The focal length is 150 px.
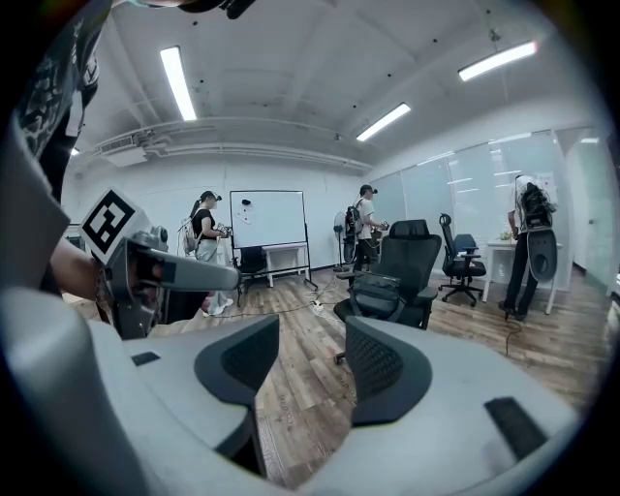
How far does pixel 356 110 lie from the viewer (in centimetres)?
270.7

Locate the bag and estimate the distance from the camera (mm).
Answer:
(380,286), 851 mm

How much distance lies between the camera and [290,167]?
351.8 cm

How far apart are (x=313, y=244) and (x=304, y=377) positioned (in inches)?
119.64

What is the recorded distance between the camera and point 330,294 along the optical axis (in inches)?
87.96

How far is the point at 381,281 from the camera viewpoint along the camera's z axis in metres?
0.862

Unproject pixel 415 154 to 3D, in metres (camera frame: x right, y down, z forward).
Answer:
(2.490, -2.078, 2.708)

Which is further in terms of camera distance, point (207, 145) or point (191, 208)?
point (191, 208)

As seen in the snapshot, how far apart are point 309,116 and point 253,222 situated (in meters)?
3.072

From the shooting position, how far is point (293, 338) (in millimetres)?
1271

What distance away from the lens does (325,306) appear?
1.880 metres

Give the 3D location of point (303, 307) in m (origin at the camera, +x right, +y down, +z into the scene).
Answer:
(-0.089, 0.902, 1.899)

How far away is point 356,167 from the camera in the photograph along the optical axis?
3.889 meters

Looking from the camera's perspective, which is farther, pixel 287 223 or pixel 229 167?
pixel 229 167

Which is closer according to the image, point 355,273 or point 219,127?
point 355,273

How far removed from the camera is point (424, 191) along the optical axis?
8.776 ft

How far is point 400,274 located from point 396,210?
118.09 inches

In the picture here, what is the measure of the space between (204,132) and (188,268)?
4.082m
